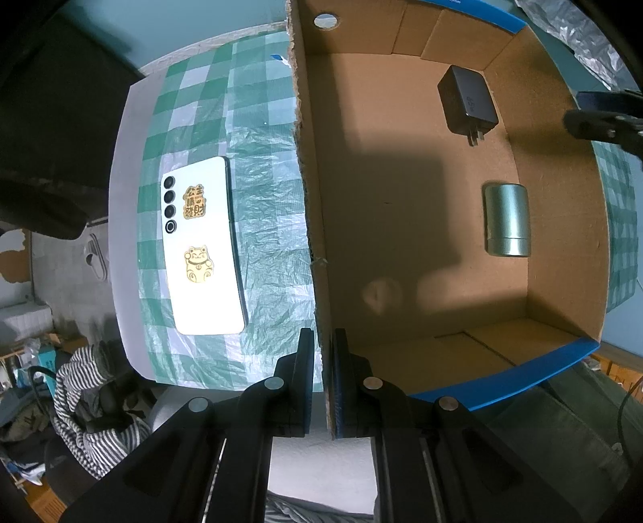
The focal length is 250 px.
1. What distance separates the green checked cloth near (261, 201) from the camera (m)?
0.203 m.
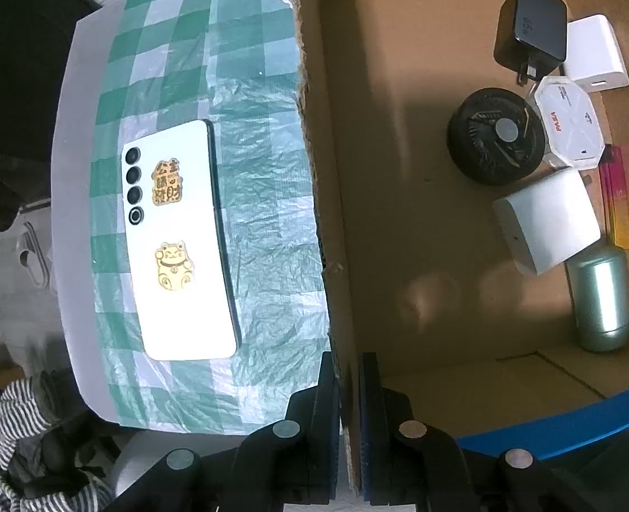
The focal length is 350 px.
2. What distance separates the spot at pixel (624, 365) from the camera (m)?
0.141 m.
